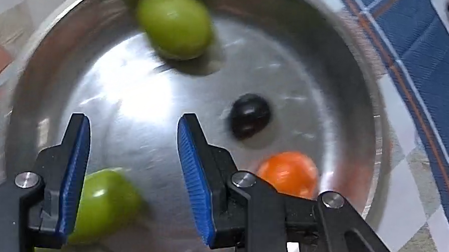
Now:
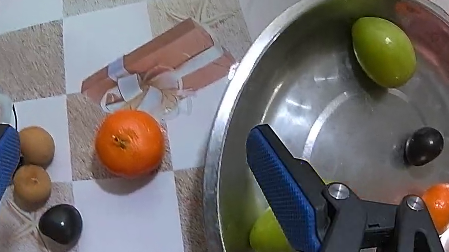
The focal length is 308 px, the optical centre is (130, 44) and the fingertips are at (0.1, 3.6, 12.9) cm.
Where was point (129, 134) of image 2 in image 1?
out of view
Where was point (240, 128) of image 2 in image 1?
[25, 128]
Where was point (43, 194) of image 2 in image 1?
out of view
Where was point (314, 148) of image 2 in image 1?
[113, 136]
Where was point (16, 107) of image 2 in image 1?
out of view
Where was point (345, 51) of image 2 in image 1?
[142, 32]
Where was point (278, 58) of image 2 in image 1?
[54, 58]
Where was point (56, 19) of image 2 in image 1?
out of view
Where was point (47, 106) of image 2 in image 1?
out of view
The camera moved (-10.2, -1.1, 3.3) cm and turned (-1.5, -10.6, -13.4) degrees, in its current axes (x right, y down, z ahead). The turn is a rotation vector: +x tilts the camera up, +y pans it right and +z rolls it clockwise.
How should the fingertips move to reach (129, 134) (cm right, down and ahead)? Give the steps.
Match in image 1: out of view, so can't triangulate
Estimated depth ≈ 15.9 cm
Right of the camera ≈ -0.1 cm
Down from the camera ≈ 4.8 cm
From the fingertips = (right, down, depth) − fingertips = (-0.1, 4.8, 15.9) − (0.1, 3.6, 12.9) = (-0.2, 1.2, 3.0) cm
Would closing now pinch that exact spot? no
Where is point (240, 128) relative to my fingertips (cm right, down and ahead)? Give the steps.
Match in image 1: (25, 128)
Lens distortion: too large to triangulate
Estimated depth ≈ 15.6 cm
Right of the camera ≈ 6.0 cm
Down from the camera ≈ 4.6 cm
From the fingertips = (right, down, depth) − fingertips = (6.0, 4.6, 15.6) − (0.1, 3.6, 12.9) = (5.9, 1.0, 2.7) cm
Would closing now pinch that exact spot? no
